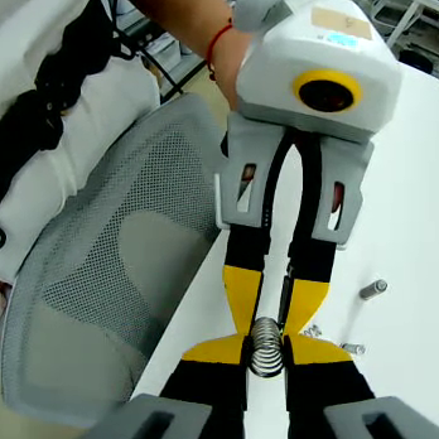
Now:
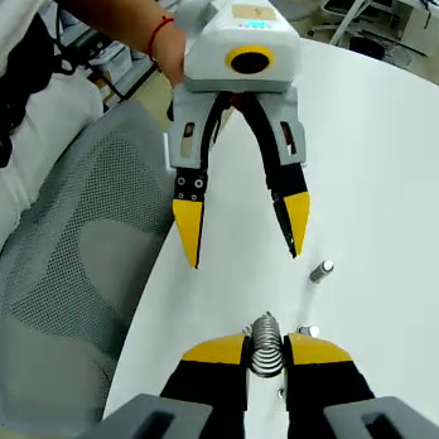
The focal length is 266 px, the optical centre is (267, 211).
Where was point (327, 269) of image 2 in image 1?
[380, 288]
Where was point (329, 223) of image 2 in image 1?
[381, 241]
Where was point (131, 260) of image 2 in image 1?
[175, 257]
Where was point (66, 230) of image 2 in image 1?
[111, 220]
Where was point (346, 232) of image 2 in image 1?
[396, 251]
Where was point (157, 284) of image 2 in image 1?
[201, 285]
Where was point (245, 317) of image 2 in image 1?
hidden
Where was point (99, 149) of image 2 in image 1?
[154, 141]
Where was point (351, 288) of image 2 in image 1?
[395, 308]
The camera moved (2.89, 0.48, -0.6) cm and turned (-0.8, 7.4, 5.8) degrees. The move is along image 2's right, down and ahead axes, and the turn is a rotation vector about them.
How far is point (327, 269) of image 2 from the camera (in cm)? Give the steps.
Match in image 1: (380, 288)
Lens distortion: too large to triangulate
Depth by eye: about 28.9 cm
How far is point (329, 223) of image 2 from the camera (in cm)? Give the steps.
Match in image 1: (381, 241)
Lens distortion: too large to triangulate
Depth by eye: about 37.9 cm
